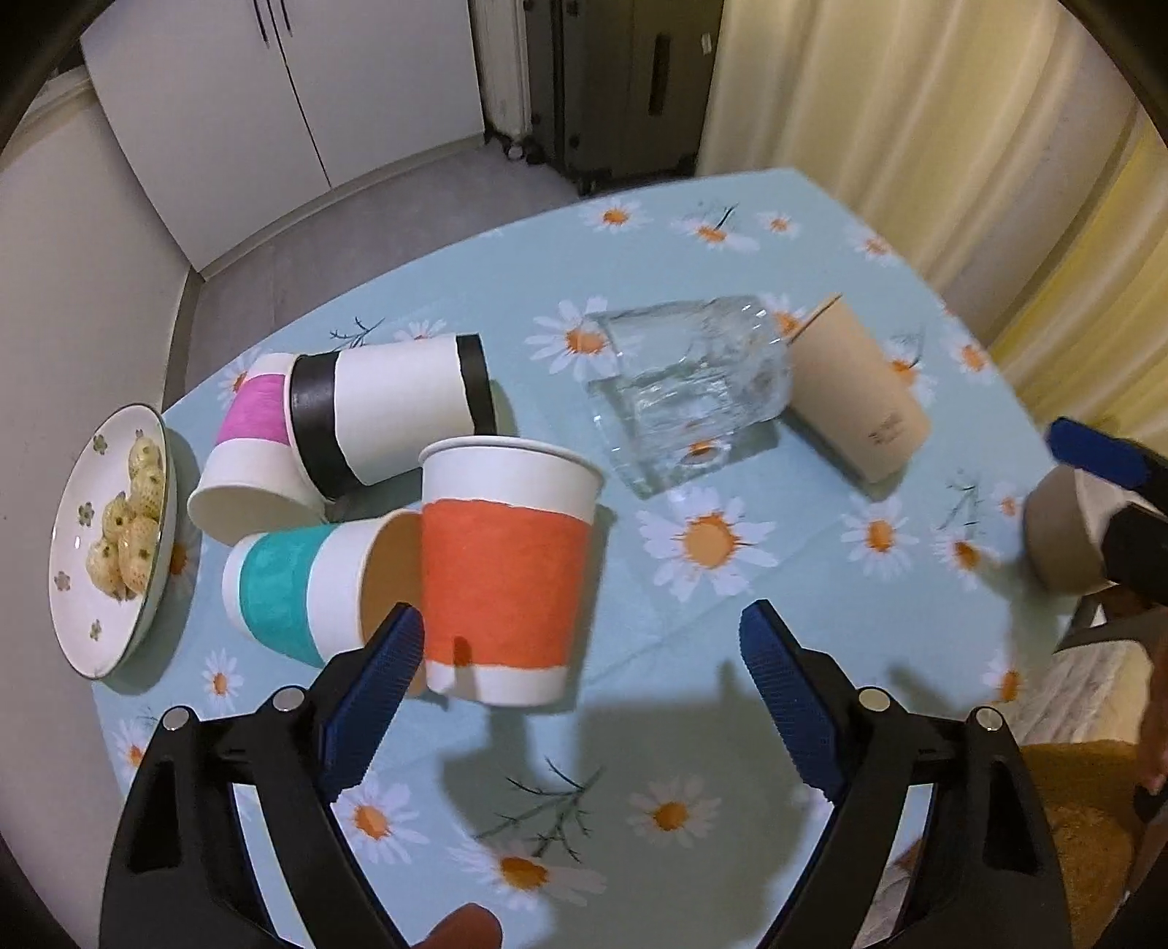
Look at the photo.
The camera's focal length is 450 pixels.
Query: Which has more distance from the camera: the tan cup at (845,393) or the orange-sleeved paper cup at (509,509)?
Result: the tan cup
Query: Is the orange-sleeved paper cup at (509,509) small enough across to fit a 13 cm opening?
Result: yes
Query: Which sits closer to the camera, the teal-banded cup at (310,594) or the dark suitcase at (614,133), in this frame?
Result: the teal-banded cup
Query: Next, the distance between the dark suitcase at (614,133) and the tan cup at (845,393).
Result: 972 mm
